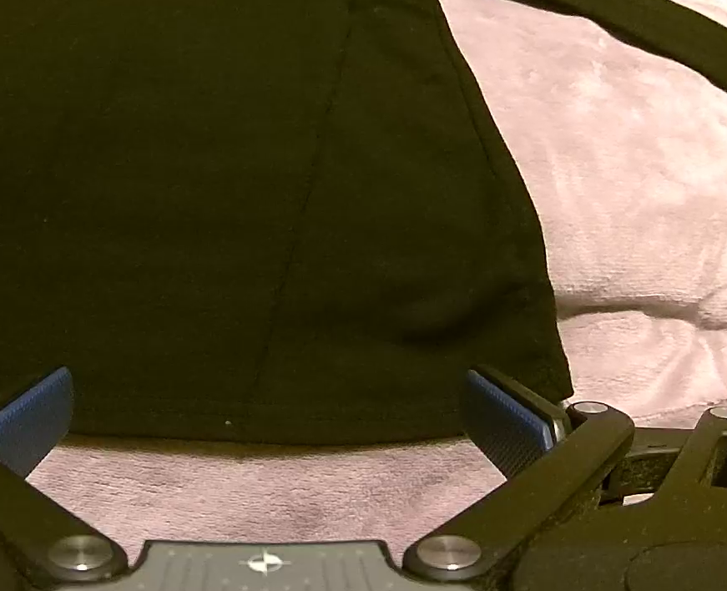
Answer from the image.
Give the depth of the spot at (638, 59) relative to the camera. Tell me briefly. 14.5in from the camera.
What's the 3D distance the spot at (638, 59) to the spot at (497, 540)? Tell me briefly. Estimated: 15.5in.
the spot at (472, 26) vs the spot at (497, 540), which is further away
Tell me briefly. The spot at (472, 26), I'd say.
